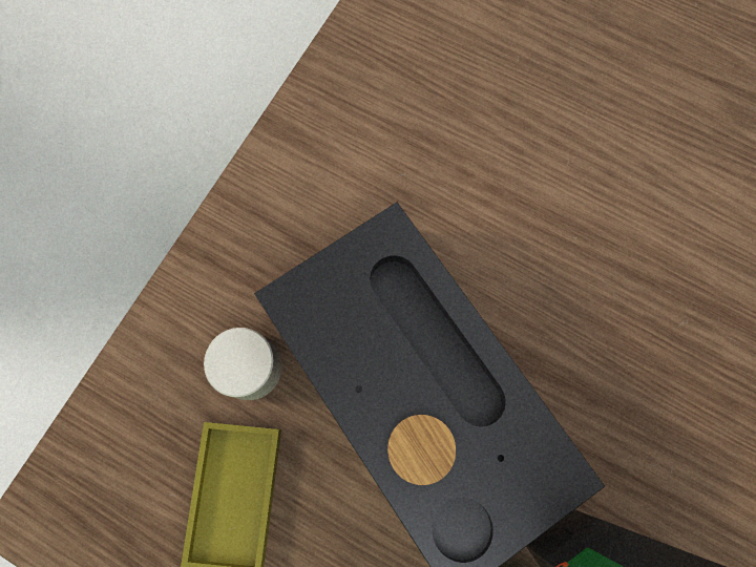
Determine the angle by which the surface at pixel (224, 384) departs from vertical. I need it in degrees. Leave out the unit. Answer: 89
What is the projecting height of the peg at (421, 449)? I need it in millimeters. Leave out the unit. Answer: 6
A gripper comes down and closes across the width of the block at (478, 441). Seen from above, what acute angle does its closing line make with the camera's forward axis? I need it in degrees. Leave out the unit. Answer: 56
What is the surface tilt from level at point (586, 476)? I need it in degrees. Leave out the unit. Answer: 0
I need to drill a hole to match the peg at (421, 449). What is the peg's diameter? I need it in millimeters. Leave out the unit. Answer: 39
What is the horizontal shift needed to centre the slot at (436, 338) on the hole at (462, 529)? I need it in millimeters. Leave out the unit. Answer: 110
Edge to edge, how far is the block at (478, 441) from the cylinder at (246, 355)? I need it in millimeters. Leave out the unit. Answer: 11
